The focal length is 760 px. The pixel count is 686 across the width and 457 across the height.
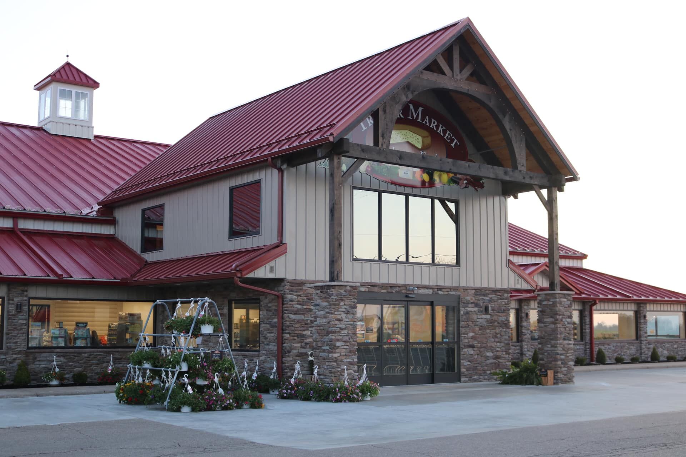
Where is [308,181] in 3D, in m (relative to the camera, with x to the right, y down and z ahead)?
(-0.86, -1.19, 19.12)

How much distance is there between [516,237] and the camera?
33.2m

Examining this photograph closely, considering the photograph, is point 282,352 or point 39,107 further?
point 39,107

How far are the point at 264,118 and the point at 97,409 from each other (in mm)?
10142

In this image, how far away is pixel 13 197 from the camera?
23438mm

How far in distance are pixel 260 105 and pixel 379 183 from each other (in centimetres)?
586

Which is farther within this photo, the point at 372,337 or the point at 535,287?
the point at 535,287

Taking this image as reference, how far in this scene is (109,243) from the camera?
80.7 feet

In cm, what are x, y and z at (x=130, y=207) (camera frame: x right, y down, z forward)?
(-686, -66, 2472)

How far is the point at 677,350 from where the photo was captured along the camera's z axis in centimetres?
3412

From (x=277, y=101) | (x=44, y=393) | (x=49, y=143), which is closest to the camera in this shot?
(x=44, y=393)

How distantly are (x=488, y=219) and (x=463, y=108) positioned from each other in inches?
136

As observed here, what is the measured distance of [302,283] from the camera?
18766 mm

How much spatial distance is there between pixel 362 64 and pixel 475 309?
7.78 metres

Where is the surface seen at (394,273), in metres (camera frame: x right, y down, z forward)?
(1.40, 1.22, 20.70)

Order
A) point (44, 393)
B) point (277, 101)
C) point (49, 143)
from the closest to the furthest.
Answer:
1. point (44, 393)
2. point (277, 101)
3. point (49, 143)

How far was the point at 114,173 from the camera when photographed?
2859cm

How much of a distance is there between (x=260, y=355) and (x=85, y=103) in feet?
56.8

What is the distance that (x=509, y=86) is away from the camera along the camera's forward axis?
2056cm

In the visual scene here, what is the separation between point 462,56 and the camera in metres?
20.7

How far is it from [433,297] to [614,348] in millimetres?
13815

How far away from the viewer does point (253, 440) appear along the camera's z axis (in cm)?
1132

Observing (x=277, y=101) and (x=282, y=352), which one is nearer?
(x=282, y=352)
